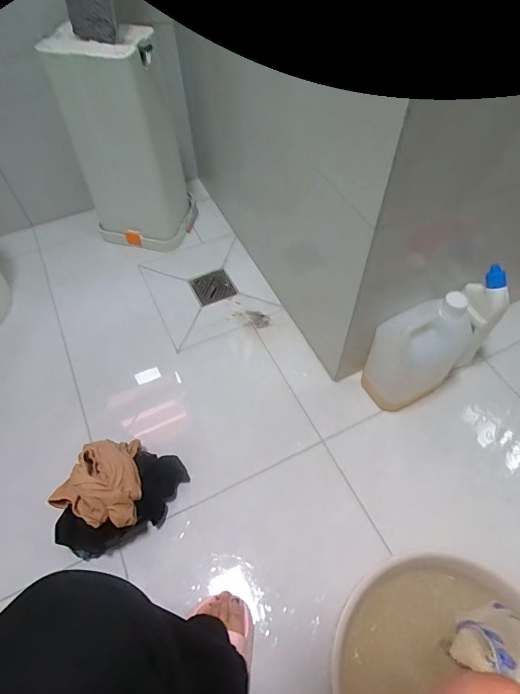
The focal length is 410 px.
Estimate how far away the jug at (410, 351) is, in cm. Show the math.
Endpoints: (361, 383), (471, 322)
Real size ≈ 23.0 cm
Apparent size = √((471 - 361)² + (383 - 322)²) = 126 px
Distance from the camera = focal length · real size / apparent size = 410 · 23.0 / 126 = 74.8 cm
